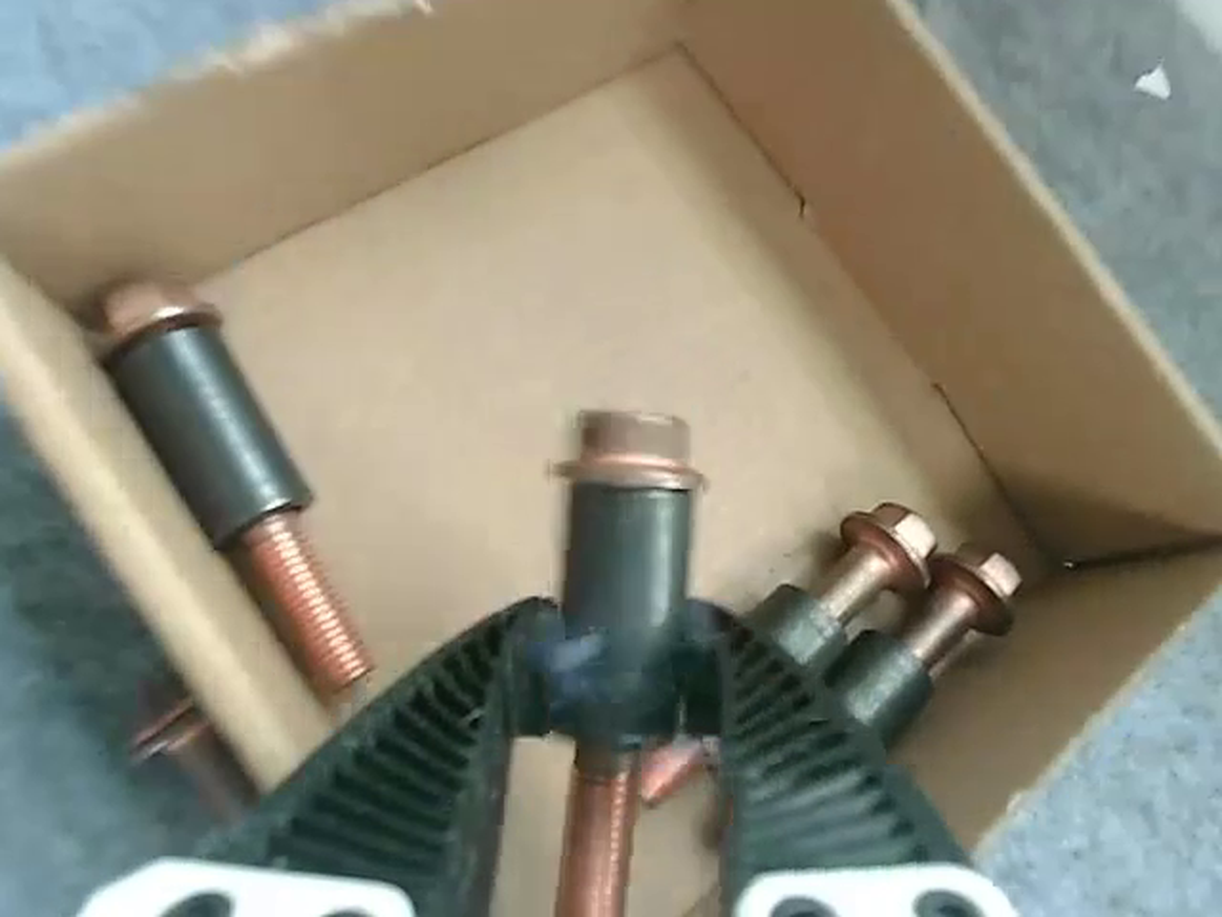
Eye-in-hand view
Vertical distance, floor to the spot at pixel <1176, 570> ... 3.8 centimeters
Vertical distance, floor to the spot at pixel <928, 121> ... 4.6 centimeters
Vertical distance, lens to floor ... 16.9 centimeters
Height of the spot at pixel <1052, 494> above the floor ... 1.5 centimeters
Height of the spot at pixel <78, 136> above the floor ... 5.5 centimeters
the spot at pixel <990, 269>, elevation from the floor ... 3.7 centimeters
